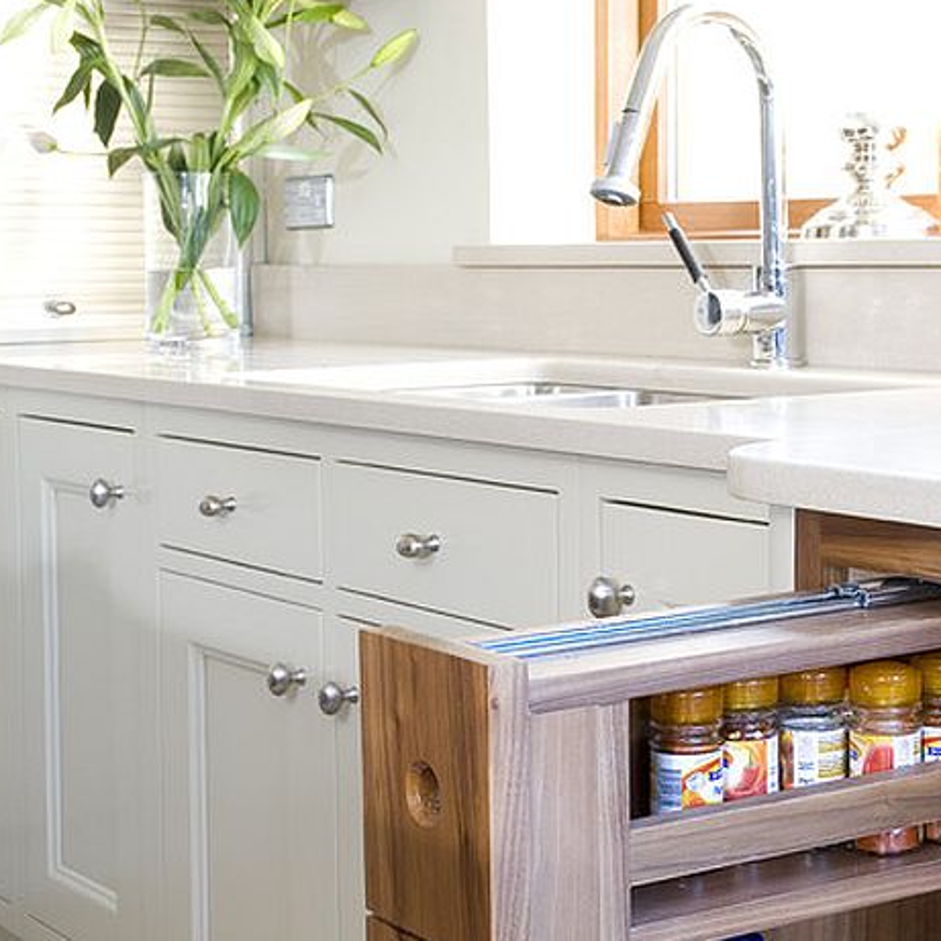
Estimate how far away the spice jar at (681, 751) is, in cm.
130.3
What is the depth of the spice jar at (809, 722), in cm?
135.2
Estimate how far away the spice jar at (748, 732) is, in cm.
133.2
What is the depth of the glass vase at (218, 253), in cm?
332.6
